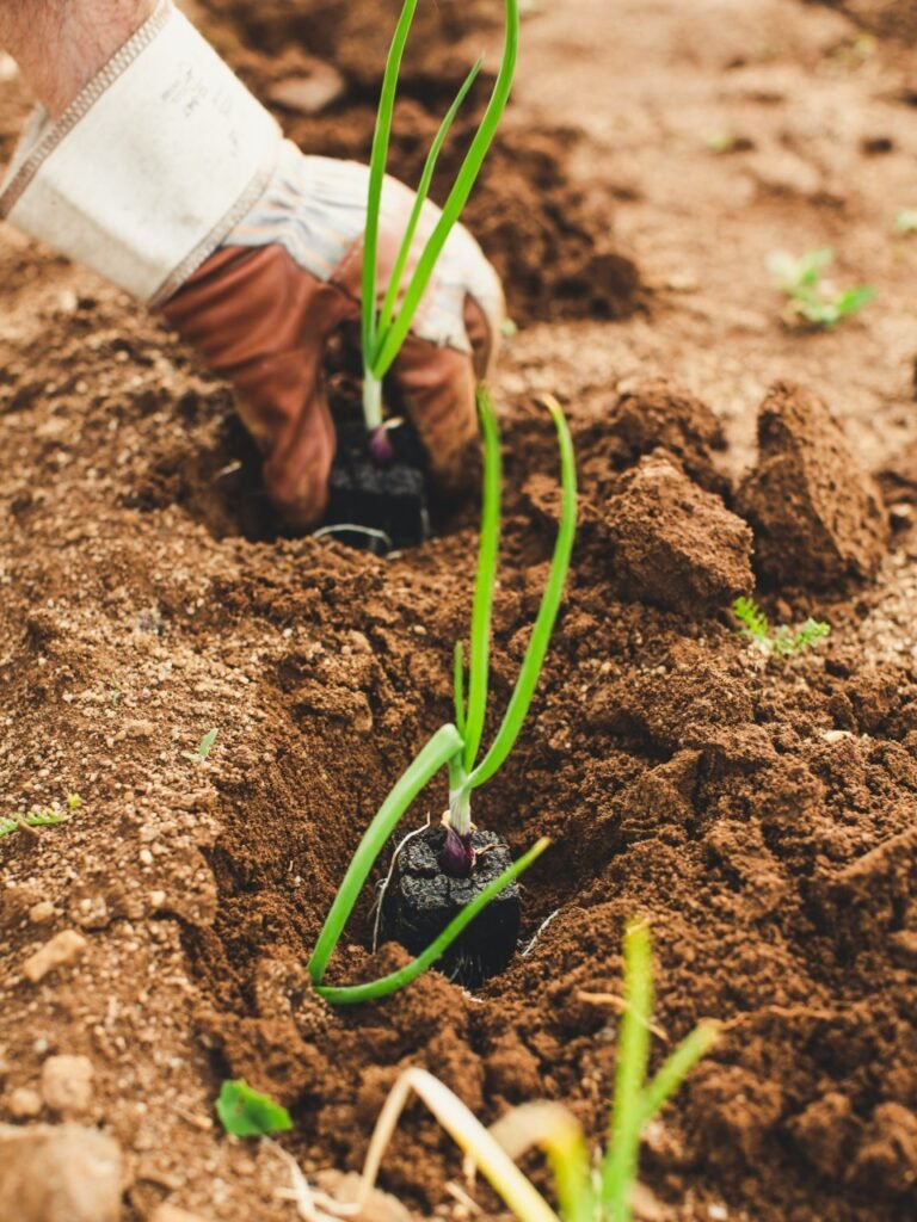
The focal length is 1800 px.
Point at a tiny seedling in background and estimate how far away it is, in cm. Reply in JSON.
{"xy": [816, 289], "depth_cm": 82.2}
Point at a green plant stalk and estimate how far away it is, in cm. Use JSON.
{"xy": [541, 619], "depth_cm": 48.7}
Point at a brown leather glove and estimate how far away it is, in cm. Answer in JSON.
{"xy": [320, 297], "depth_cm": 64.0}
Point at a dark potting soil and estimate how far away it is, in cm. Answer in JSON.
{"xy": [444, 902], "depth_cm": 54.3}
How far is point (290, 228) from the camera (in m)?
0.629
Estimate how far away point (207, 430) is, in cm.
69.5
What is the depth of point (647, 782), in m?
0.566
